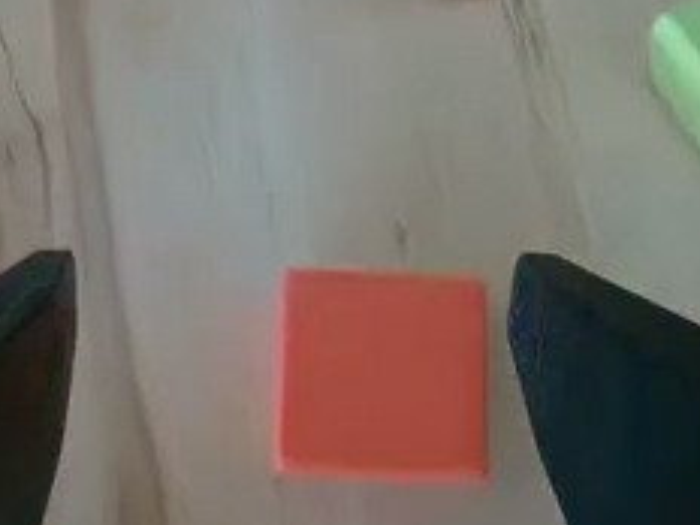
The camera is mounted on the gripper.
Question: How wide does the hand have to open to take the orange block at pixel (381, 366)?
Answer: Approx. 2.9 cm

